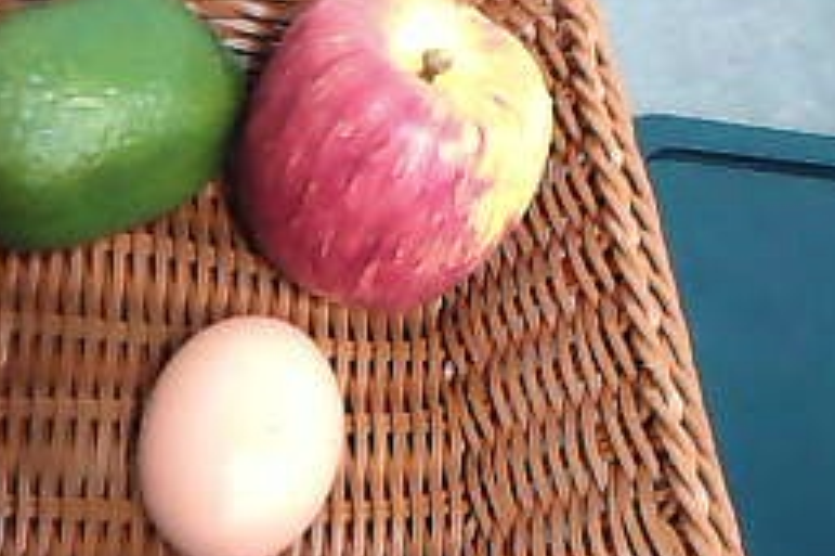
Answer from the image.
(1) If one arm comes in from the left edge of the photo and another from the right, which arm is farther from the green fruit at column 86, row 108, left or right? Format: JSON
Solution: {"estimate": "right"}
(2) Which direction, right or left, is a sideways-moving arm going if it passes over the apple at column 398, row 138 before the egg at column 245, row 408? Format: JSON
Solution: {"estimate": "left"}
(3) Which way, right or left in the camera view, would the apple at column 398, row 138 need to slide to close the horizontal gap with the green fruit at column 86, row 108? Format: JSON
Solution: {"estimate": "left"}
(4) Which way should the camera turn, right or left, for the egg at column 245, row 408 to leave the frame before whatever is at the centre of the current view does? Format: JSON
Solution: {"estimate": "right"}
